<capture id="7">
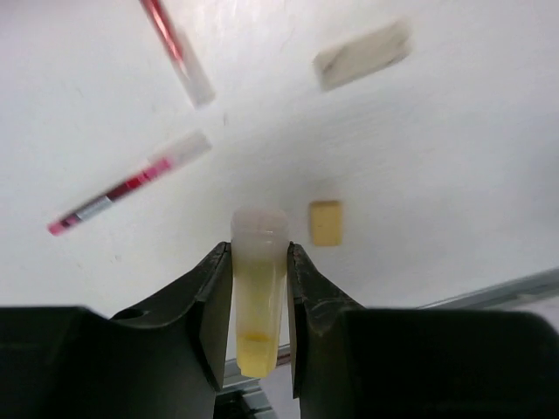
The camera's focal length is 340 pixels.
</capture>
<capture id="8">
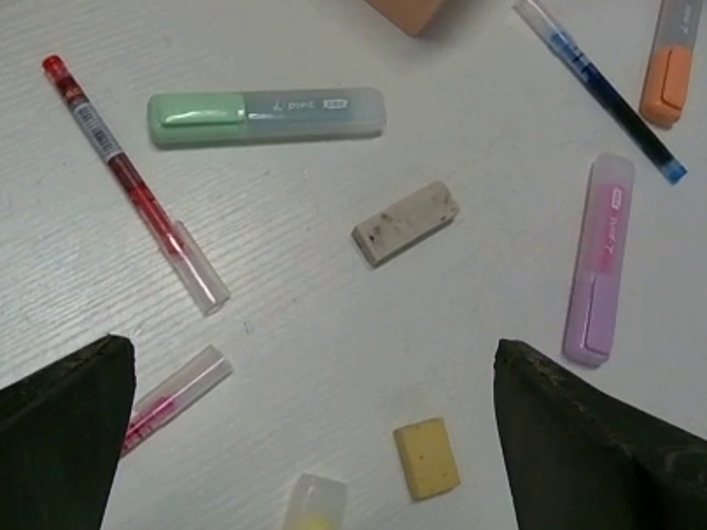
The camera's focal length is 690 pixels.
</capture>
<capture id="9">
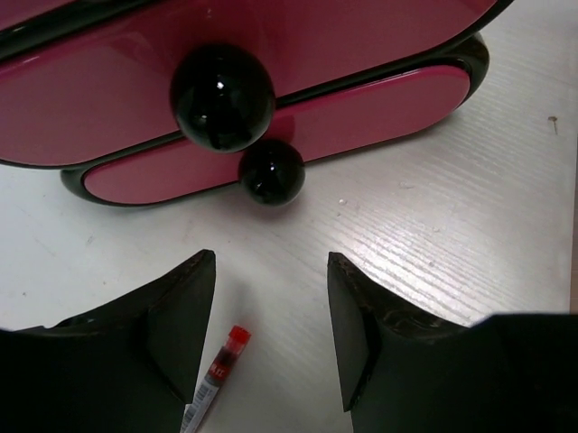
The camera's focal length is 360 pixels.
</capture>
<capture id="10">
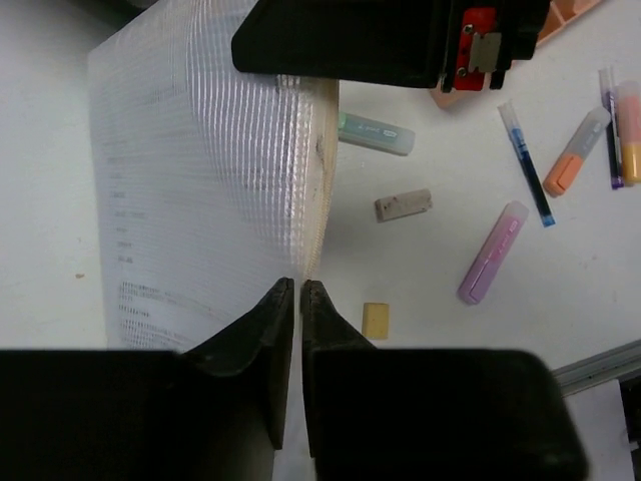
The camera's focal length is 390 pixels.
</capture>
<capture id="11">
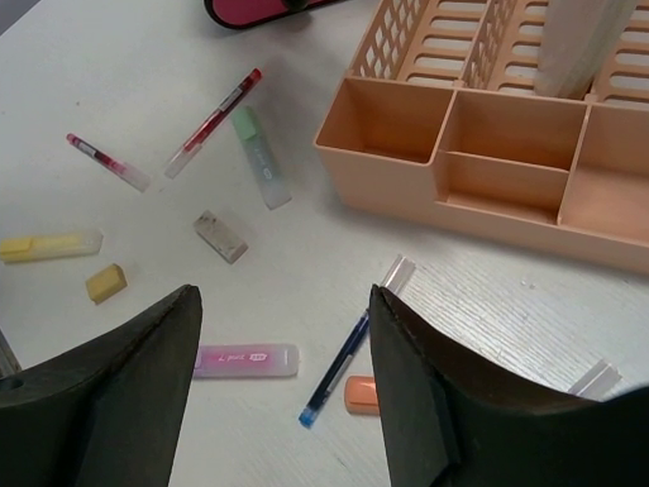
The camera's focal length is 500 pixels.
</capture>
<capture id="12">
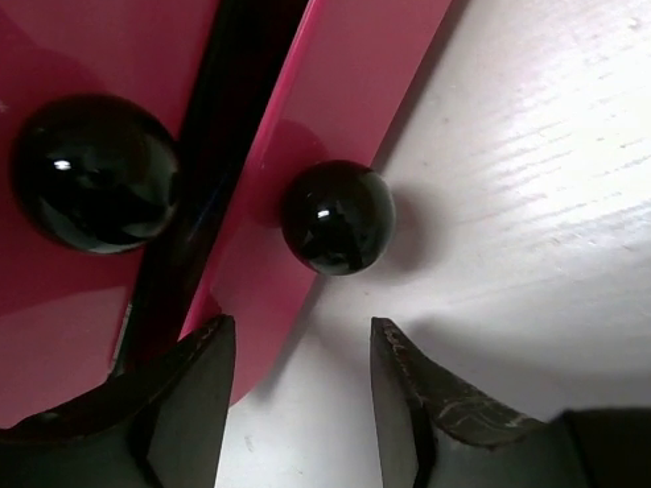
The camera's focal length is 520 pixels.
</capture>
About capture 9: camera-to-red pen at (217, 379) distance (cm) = 17
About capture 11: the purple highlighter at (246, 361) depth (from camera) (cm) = 37
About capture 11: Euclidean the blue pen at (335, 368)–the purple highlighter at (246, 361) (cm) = 7
